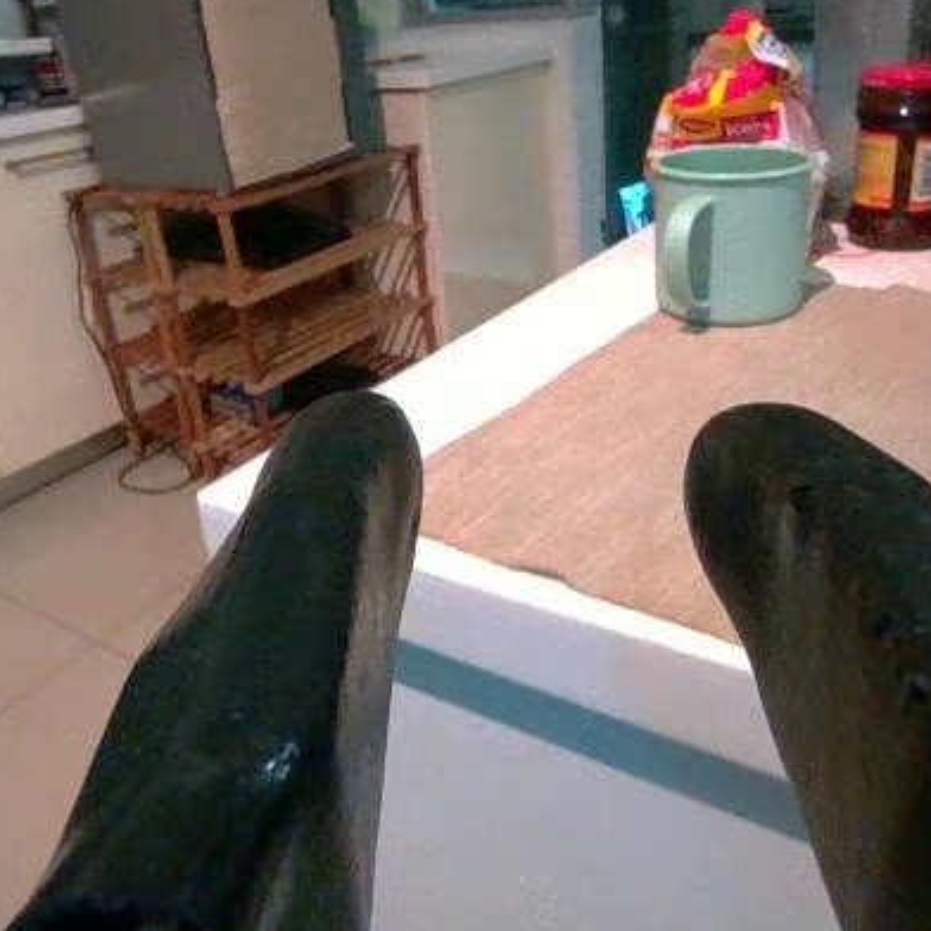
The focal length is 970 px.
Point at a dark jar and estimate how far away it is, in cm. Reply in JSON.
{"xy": [906, 103], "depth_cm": 54.5}
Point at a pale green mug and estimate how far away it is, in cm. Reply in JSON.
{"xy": [732, 203], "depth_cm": 45.6}
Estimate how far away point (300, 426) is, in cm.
9.5
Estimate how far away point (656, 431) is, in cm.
38.5
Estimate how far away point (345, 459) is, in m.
0.083
